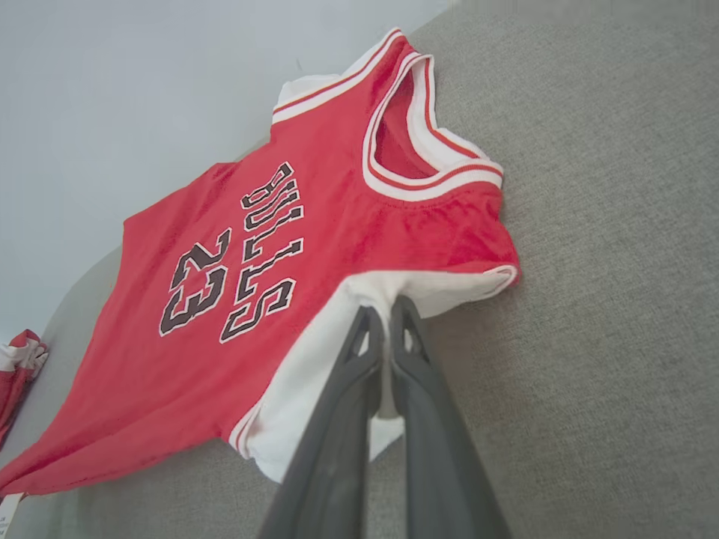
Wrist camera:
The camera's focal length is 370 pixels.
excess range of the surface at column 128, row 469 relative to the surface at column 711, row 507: 16.0 cm.
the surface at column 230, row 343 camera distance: 26.3 cm.
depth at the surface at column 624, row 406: 12.6 cm.
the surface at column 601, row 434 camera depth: 12.7 cm.
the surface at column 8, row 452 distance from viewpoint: 44.5 cm.
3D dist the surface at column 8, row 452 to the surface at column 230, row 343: 41.4 cm.
